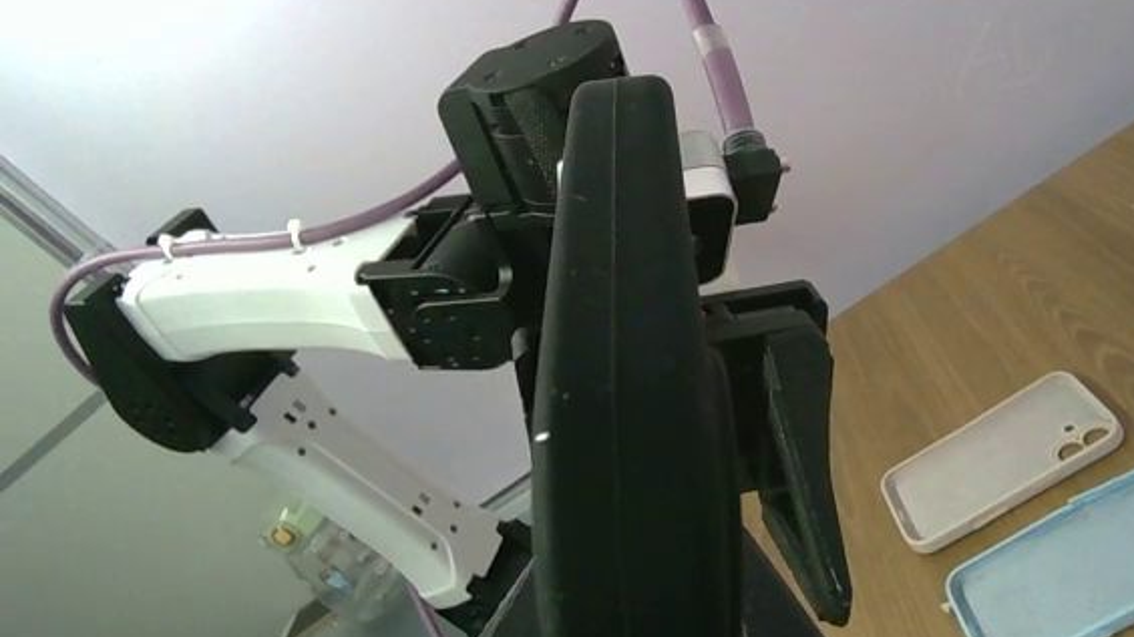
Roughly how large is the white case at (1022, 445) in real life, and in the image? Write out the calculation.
Real span ≈ 15.2 cm
Edges: (896, 520), (1099, 401)
Span in pixels = √((1099 − 896)² + (520 − 401)²) = 235 px
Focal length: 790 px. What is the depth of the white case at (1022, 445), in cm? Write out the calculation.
Depth = focal length × real span ÷ span in pixels = 790 × 15.2 ÷ 235 = 51.1 cm
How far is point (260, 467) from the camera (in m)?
0.496
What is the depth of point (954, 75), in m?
0.733
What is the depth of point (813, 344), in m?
0.236
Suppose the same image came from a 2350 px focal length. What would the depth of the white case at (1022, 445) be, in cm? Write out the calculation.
Depth = focal length × real span ÷ span in pixels = 2350 × 15.2 ÷ 235 = 152.0 cm
